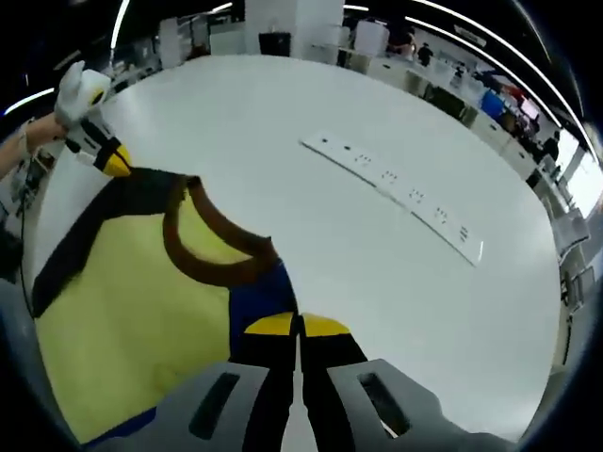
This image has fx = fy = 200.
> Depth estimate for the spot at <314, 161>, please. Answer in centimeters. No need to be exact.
24cm
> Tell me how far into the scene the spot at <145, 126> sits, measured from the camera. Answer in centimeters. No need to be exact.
32cm
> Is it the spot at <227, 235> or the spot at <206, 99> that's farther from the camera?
the spot at <206, 99>
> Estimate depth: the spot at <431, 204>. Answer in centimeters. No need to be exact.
21cm
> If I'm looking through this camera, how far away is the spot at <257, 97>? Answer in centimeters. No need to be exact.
37cm
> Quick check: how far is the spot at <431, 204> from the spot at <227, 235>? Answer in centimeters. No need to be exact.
24cm
